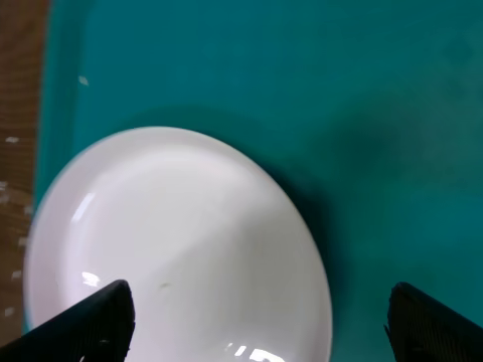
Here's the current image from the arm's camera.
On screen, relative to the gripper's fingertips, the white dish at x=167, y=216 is higher.
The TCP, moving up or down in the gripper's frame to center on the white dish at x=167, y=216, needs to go 0.030 metres down.
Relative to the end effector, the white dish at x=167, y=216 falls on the left.
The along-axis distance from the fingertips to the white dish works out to 0.095 metres.
